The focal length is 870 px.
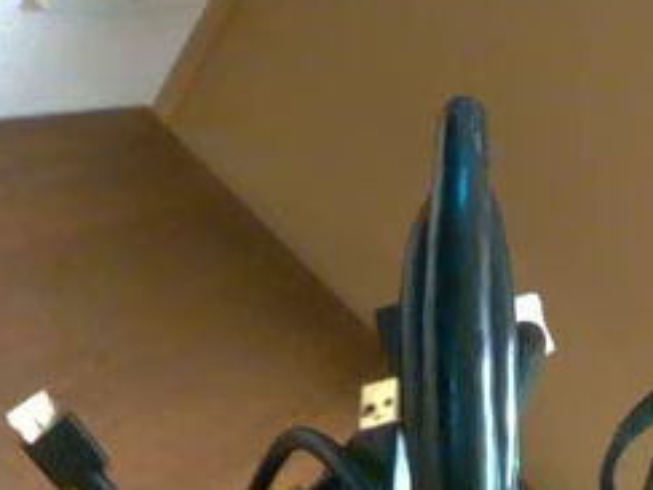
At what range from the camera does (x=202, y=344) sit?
0.816m

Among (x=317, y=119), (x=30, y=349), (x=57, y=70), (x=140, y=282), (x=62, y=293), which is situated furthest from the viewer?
(x=317, y=119)

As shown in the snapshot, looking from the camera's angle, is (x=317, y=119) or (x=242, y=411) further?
(x=317, y=119)

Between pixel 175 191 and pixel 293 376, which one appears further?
pixel 175 191

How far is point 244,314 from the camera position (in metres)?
0.880

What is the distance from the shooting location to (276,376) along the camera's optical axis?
0.837 metres

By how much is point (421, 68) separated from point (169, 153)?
307 millimetres

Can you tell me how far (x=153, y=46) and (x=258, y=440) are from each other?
1.518 feet

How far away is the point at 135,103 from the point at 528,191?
1.531 ft

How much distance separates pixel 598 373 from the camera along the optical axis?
33.64 inches

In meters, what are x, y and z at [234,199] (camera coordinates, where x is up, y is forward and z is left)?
(0.050, 1.025, 0.100)

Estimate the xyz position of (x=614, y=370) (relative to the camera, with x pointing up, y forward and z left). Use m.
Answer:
(-0.127, 0.845, -0.292)

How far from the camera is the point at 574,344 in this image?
863 millimetres

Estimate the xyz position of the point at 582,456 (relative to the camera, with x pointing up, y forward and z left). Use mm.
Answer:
(-223, 878, -269)

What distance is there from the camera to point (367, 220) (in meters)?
0.962

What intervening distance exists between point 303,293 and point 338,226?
0.085m

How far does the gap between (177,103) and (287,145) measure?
0.506 ft

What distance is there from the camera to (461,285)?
0.075m

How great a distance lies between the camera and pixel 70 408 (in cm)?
68.5

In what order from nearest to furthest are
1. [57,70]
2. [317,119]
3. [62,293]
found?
[62,293] → [57,70] → [317,119]

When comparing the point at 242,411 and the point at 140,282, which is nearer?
the point at 242,411

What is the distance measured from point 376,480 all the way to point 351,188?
2.444 feet

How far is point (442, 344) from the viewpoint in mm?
73
